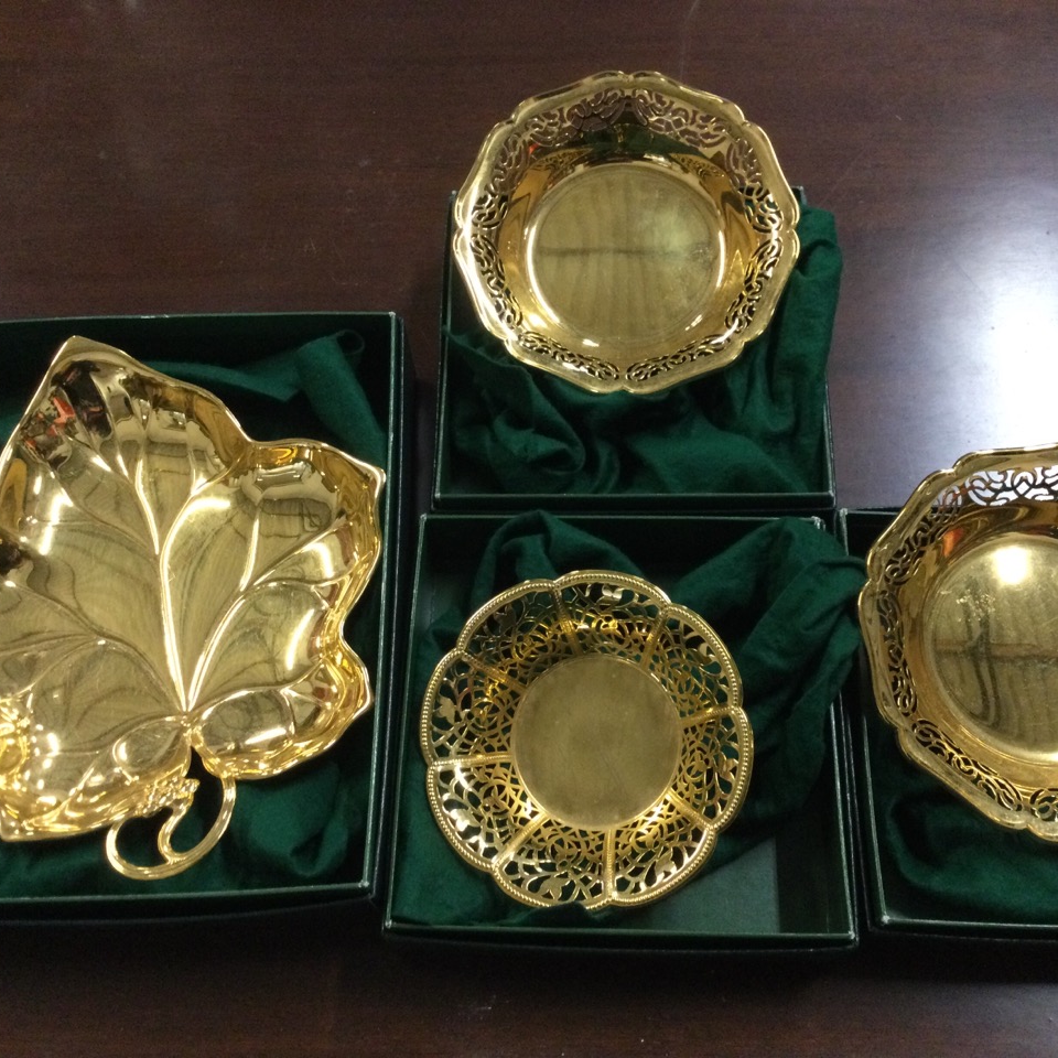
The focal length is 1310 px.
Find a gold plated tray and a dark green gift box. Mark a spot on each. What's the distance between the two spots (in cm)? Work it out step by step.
Gold plated tray: pixel (142, 604), depth ≈ 46.9 cm
Dark green gift box: pixel (778, 699), depth ≈ 44.0 cm
Gap in the image plane ≈ 22.4 cm
Depth gap = 46.9 - 44.0 = 2.9 cm
Straight-line distance = √(gap in the image plane² + depth gap²) = √(22.4² + 2.9²) = 22.6 cm
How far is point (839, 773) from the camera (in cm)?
42.8
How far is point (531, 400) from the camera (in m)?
0.469
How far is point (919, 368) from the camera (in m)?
0.527
